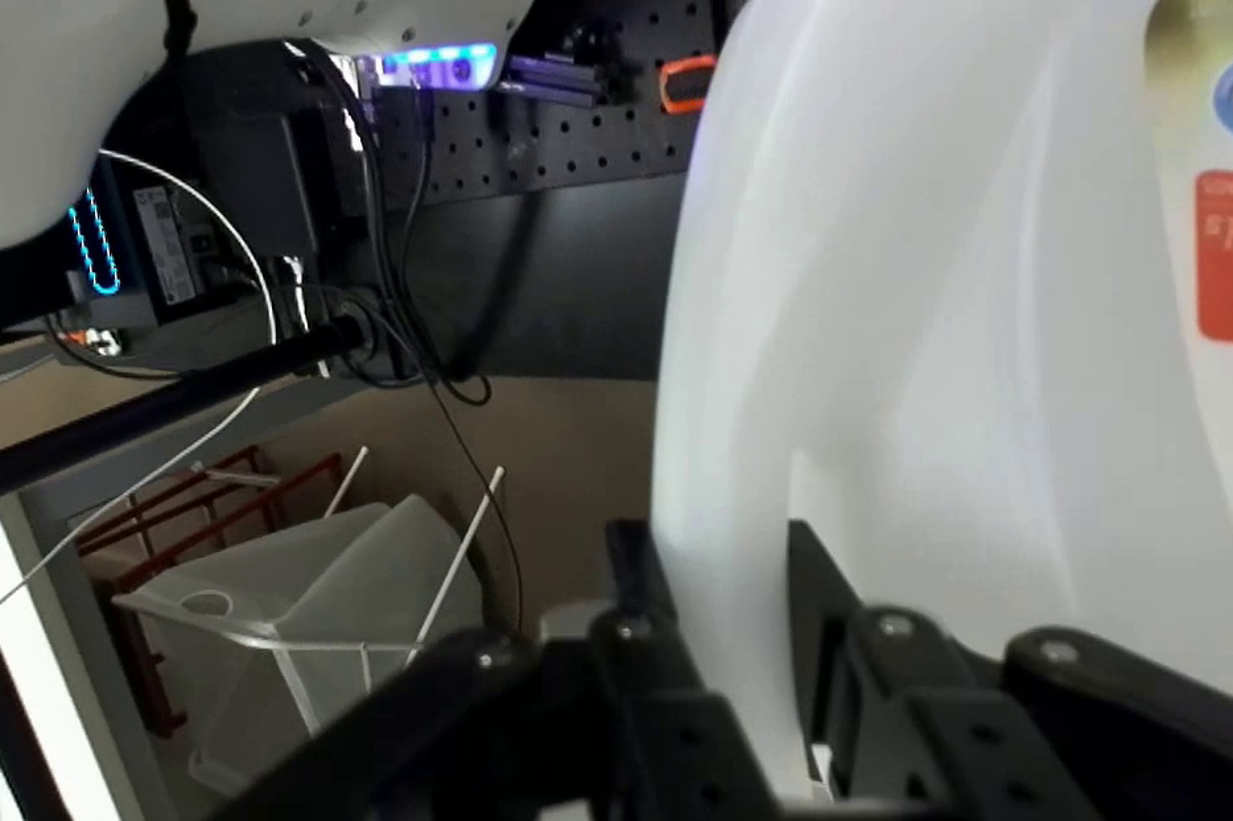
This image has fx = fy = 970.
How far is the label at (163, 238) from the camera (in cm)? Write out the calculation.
True size ≈ 10.0 cm
Endpoints: (148, 187), (182, 301)
Size in the image = √((182 - 148)² + (301 - 187)²) = 119 px
Depth = focal length · true size / size in the image = 970 · 10.0 / 119 = 81.5 cm
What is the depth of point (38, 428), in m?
2.82
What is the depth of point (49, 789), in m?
0.69
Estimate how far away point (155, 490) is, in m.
2.21
